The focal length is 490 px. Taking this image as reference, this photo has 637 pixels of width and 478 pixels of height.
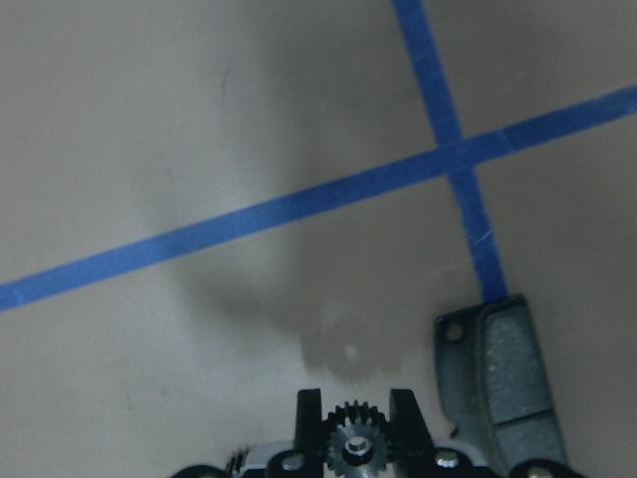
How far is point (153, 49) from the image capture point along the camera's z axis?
167mm

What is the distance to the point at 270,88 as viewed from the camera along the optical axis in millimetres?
170

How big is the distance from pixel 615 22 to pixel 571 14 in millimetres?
16

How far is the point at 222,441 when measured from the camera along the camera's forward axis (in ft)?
0.614

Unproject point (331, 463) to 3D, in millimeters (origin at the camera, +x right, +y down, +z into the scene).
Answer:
(4, 64, 139)

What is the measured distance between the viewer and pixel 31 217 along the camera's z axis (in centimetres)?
17.3

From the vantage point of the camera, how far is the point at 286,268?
179mm

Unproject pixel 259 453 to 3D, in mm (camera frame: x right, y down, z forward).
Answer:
(-21, 76, 173)

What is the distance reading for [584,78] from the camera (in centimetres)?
17.4

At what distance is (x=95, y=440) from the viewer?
0.185 meters

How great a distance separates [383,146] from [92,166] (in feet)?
0.337

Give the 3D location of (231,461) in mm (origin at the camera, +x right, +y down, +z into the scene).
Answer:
(-33, 85, 186)

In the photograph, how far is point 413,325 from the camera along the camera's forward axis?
18.4 centimetres

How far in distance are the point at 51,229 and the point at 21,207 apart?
13 mm

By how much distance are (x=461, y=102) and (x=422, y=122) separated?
0.60 inches

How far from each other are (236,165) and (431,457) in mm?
112

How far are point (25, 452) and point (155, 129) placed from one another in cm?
13.3

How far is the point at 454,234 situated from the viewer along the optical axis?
17.9cm
